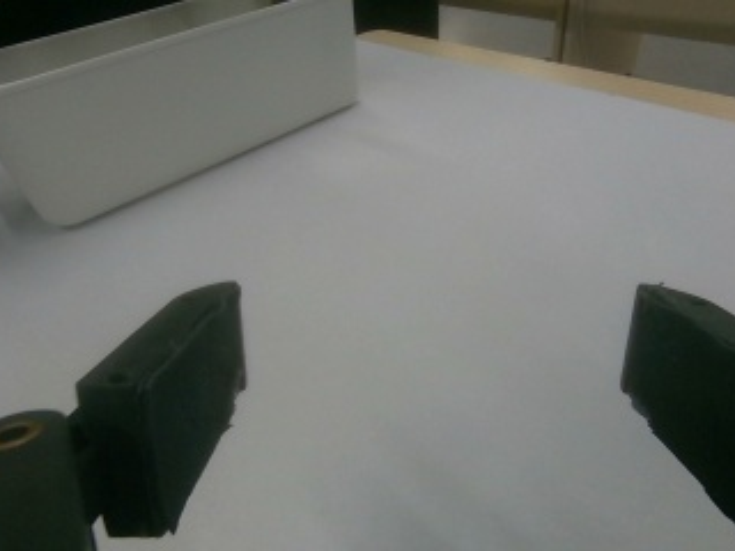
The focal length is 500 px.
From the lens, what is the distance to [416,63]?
20.10 inches

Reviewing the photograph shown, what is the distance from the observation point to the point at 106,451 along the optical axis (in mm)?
66

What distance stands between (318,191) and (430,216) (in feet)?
0.274

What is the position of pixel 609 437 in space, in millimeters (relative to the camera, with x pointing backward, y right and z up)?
(-183, 91, -61)

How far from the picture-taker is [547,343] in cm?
21.9

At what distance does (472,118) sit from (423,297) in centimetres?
20.9

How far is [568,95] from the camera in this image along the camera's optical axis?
411mm

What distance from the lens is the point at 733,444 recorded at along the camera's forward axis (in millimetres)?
73

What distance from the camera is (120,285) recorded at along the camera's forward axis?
0.945 feet

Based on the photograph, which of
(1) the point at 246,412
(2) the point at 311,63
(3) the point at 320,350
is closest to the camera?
(1) the point at 246,412

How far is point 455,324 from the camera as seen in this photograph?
235 millimetres

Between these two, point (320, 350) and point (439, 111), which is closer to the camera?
point (320, 350)

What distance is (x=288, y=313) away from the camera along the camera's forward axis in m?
0.255

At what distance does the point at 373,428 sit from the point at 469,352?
0.182ft

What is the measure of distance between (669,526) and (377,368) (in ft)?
0.395

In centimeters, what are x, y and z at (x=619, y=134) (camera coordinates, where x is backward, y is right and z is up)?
(-35.0, 18.1, 10.2)

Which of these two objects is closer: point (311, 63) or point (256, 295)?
point (256, 295)

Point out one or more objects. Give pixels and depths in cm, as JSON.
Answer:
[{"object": "white bin", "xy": [166, 104], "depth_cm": 33.8}]
